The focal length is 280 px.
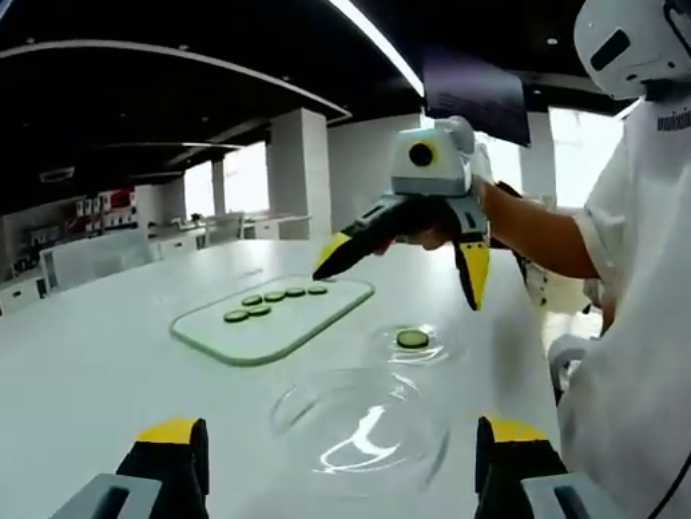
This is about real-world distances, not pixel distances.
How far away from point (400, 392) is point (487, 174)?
1.07m

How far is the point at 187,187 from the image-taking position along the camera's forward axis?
556.8 centimetres

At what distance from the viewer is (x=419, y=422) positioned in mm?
164

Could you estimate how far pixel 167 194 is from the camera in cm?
606.4

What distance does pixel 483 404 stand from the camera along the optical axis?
0.560 feet

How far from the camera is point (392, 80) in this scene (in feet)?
11.79

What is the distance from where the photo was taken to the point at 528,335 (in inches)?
10.36

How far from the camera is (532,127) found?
3.55 m

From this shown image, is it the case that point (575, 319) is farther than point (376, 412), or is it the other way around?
point (575, 319)

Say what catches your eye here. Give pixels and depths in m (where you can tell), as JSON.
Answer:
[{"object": "lid", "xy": [362, 431], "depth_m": 0.160}, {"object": "white table", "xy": [64, 385]}, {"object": "board", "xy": [271, 319], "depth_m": 0.344}]

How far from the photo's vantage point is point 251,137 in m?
5.08

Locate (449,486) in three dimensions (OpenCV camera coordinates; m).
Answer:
(0.058, 0.120, 0.108)

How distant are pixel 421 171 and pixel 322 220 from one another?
15.083ft

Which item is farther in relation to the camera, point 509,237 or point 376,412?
point 509,237

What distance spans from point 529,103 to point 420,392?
522.3 centimetres

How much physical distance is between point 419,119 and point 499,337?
5.11 metres

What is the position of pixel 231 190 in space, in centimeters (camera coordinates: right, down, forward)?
(-239.3, -149.5, 554.6)

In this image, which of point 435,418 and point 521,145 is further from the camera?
point 521,145
